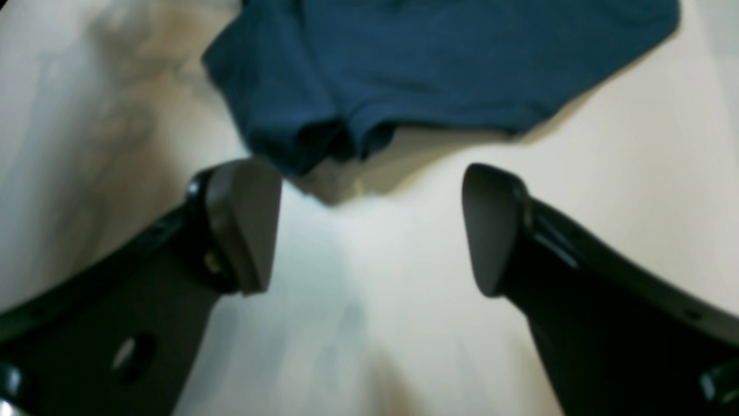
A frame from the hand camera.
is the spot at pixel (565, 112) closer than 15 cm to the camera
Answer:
no
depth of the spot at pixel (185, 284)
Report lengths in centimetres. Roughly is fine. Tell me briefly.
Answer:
Depth: 7 cm.
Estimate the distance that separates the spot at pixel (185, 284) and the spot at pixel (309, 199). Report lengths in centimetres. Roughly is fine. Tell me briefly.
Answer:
About 16 cm, straight-line.
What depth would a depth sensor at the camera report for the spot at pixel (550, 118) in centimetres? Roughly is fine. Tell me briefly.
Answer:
22 cm or so.
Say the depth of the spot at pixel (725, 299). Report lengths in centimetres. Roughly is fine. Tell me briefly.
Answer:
Looks like 17 cm.
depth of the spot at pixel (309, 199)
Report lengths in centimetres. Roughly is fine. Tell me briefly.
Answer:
It's about 22 cm away.
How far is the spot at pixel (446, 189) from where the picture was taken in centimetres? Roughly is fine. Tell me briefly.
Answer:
The spot at pixel (446, 189) sits about 22 cm away.
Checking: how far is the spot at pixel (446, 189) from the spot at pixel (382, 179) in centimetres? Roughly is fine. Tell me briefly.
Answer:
approx 4 cm
